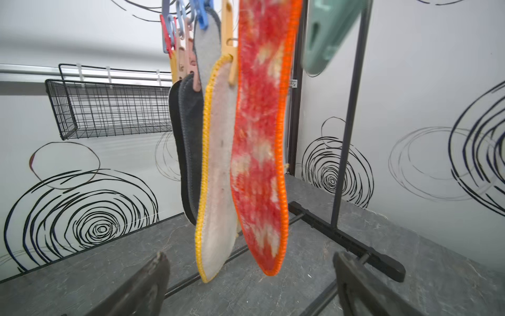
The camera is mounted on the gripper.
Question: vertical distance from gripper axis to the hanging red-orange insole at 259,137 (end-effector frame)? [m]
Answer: 0.037 up

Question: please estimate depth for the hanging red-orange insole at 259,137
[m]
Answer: 0.147

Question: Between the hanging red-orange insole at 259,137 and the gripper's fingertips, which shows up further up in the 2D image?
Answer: the hanging red-orange insole at 259,137

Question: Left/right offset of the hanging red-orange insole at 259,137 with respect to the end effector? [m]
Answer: 0.008 to the right

